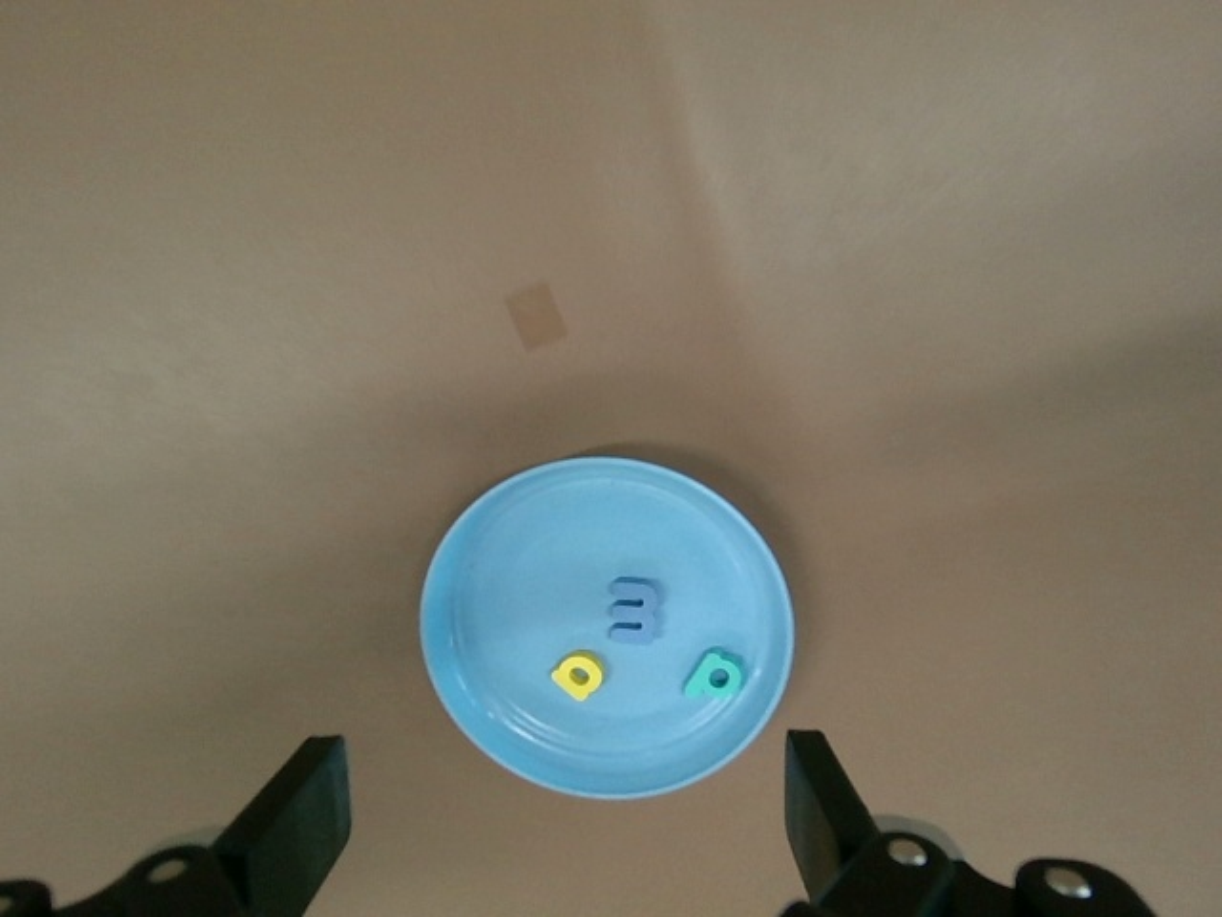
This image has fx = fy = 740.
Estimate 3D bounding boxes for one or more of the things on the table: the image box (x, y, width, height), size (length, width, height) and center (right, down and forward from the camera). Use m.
1. blue plate: [422, 458, 372, 341], [0.192, 0.192, 0.021], [-0.002, 0.094, 0.404] m

